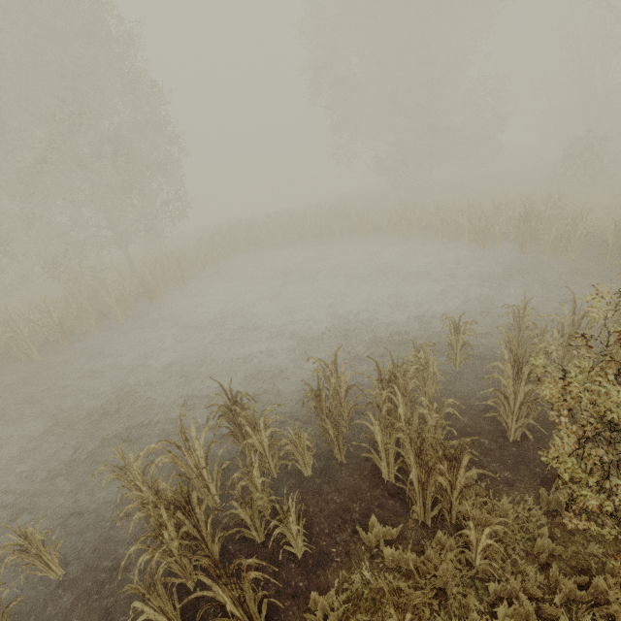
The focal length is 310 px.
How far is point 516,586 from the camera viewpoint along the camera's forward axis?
3539 mm

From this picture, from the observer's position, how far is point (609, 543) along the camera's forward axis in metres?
3.95

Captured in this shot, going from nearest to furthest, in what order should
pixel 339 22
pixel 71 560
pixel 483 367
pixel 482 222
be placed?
1. pixel 71 560
2. pixel 483 367
3. pixel 482 222
4. pixel 339 22

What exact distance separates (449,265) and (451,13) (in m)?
24.7

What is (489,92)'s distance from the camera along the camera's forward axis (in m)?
24.9

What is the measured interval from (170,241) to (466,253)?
2542 centimetres

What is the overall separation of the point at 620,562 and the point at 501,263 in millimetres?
11266

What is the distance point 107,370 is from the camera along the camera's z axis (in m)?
10.5

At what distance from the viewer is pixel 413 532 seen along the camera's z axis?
4121mm

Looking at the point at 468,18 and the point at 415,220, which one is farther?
the point at 468,18

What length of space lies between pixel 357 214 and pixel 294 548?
17.1m

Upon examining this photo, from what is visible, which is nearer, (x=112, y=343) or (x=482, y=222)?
(x=112, y=343)

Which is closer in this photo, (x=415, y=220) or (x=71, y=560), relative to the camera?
(x=71, y=560)

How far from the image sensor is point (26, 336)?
1180cm

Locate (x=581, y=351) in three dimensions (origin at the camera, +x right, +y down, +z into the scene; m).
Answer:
(2.69, 0.41, 3.08)

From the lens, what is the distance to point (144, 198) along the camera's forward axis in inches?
656

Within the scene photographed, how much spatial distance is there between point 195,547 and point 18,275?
20.6 metres

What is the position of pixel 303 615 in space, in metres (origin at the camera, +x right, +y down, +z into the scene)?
(-0.09, 3.82, 3.89)

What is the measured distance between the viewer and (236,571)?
14.7 ft

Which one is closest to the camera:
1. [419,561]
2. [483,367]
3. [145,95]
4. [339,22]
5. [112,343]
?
[419,561]

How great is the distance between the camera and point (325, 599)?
12.6 feet

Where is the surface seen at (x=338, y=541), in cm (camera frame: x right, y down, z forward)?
(41, 339, 455)
